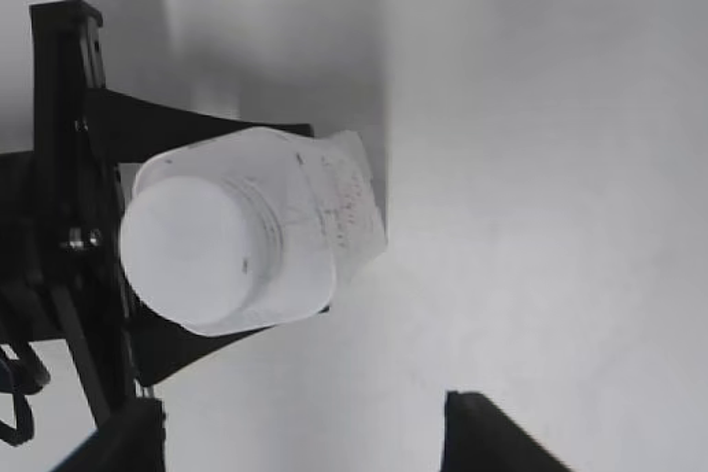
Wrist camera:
**Question:** Edge to edge, how wide is the cap @ column 194, row 254? Answer in a sentence.
**Answer:** From the image, the width of the cap @ column 194, row 254 is estimated at 1.5 in.

**Question:** What's the z-distance of the cap @ column 194, row 254 from the camera? Answer in a sentence.
**Answer:** From where the picture was taken, the cap @ column 194, row 254 is about 6.6 in away.

